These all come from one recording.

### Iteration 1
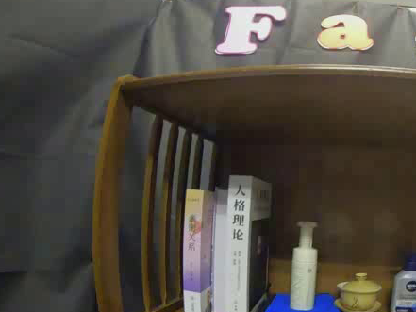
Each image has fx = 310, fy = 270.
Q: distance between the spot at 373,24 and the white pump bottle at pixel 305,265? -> 132.3 cm
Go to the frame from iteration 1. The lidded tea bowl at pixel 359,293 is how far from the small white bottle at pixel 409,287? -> 9.1 cm

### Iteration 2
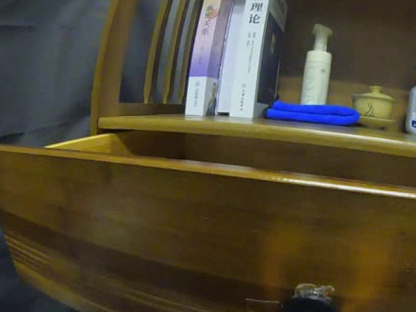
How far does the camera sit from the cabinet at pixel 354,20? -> 51.7 cm
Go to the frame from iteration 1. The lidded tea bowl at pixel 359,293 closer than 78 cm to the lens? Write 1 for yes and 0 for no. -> 1
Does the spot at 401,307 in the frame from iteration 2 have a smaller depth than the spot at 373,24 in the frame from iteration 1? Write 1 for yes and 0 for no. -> 1

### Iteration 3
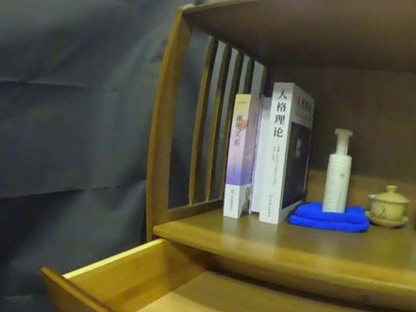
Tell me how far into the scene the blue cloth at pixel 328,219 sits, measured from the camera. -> 46.5 cm
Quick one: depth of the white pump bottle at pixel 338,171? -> 51.6 cm

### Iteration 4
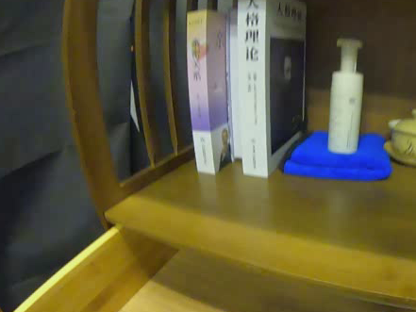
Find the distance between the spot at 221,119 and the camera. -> 39.3 cm
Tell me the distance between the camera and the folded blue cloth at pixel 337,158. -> 34.8 cm
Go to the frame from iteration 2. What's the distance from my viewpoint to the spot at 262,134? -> 26.6 cm
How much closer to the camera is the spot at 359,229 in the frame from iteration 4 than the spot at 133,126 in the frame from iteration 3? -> 74.8 cm
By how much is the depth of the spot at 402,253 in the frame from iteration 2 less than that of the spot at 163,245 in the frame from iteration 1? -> 36.3 cm
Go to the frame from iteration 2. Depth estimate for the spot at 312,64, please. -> 46.5 cm
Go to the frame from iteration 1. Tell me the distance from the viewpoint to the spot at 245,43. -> 127.1 cm
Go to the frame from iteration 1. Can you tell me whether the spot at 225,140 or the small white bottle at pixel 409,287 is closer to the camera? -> The small white bottle at pixel 409,287
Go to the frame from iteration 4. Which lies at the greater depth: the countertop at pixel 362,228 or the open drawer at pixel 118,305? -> The open drawer
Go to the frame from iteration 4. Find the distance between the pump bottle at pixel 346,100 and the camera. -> 36.7 cm
